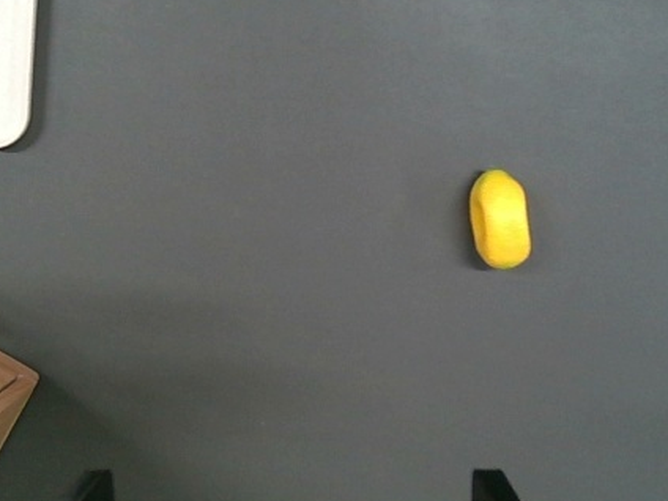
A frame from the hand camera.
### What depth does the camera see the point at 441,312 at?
55.9 centimeters

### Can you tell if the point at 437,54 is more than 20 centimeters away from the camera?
yes

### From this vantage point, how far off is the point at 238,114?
52.4 centimeters

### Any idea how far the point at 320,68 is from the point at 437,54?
9.9 centimeters

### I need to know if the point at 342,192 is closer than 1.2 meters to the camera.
yes

